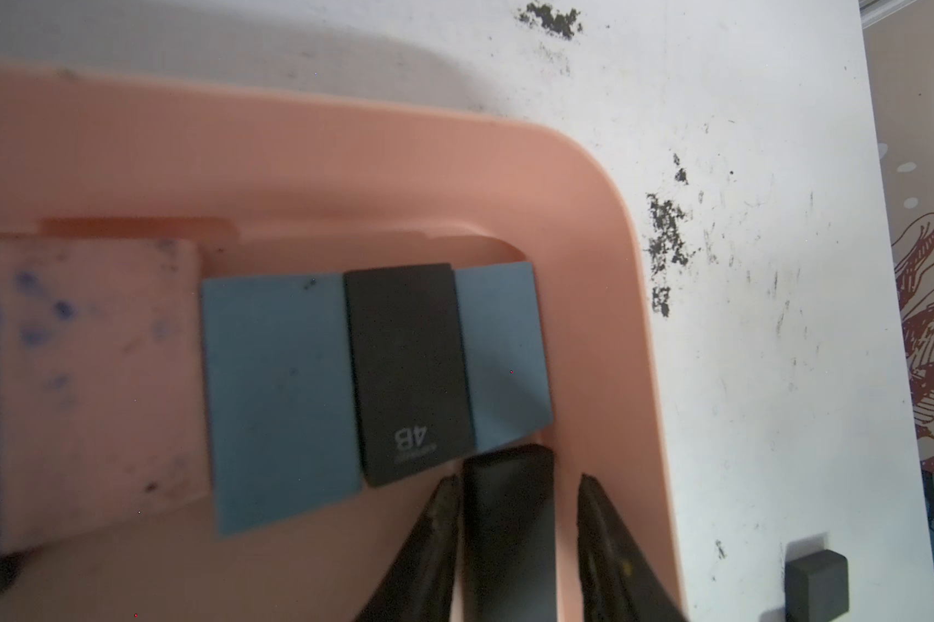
<question>Gust hitting the pink eraser at pixel (92,385) on its outward-facing side: would it move right or left in the photo? Return JSON.</question>
<answer>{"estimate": "right"}</answer>
<question>Is the pink eraser at pixel (92,385) closer to the right or left edge of the photo? Return JSON.</question>
<answer>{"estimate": "left"}</answer>
<question>Would a stick that only spans the distance from the camera to the pink eraser at pixel (92,385) be long enough to touch the black eraser at pixel (506,528) from the camera? Return JSON.</question>
<answer>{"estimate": "no"}</answer>
